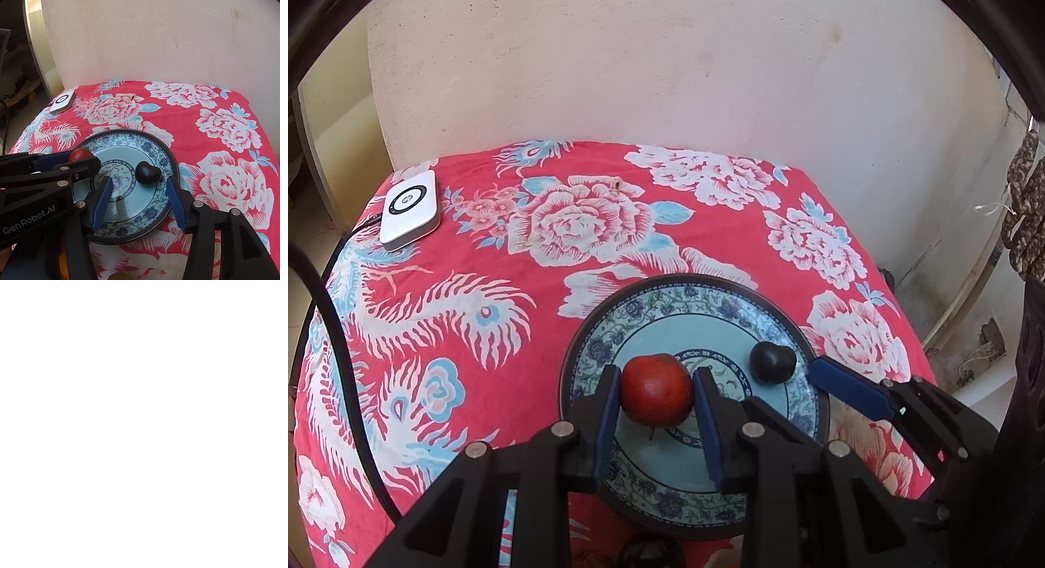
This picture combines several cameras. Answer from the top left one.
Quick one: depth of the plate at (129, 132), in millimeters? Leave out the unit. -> 185
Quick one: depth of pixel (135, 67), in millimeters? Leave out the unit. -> 306
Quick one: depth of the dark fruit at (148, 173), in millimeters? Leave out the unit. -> 127
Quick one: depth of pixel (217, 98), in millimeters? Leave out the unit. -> 256
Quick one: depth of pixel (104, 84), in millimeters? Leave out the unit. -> 346
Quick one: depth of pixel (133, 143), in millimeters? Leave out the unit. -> 179
